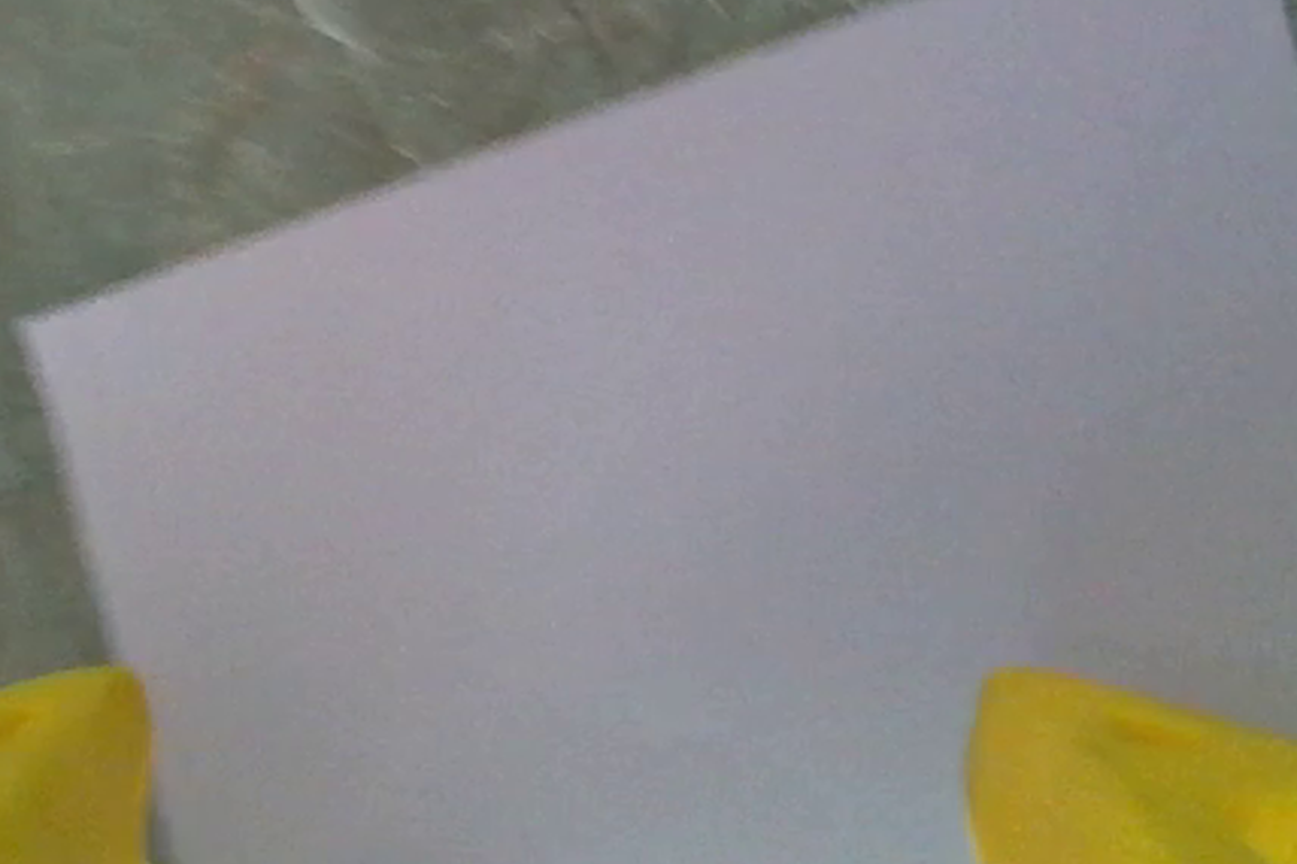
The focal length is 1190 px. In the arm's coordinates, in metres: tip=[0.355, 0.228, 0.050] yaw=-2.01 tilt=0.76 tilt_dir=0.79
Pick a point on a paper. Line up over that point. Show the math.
Paper: pixel (577, 516)
Where the gripper would land: (783, 581)
Error right in the picture ≈ -0.026 m
Error up in the picture ≈ 0.000 m
Picture right, in the arm's axes = (cos(yaw), sin(yaw)) = (cos(-2.01), sin(-2.01)) = (-0.425, -0.905)
Picture up, in the arm's axes = (-sin(yaw), cos(yaw)) = (0.905, -0.425)
Move = error right × picture right + error up × picture up = -0.026 × (-0.425, -0.905) + 0.000 × (0.905, -0.425) = (0.011, 0.024) m
New position = tip + move = (0.355, 0.228) + (0.011, 0.024) = (0.366, 0.252) m
Length of the move = √(0.011² + 0.024²) = 0.026 m
Lined up before the move (within 0.02 m)? 0.026 ≥ 0.02, so no
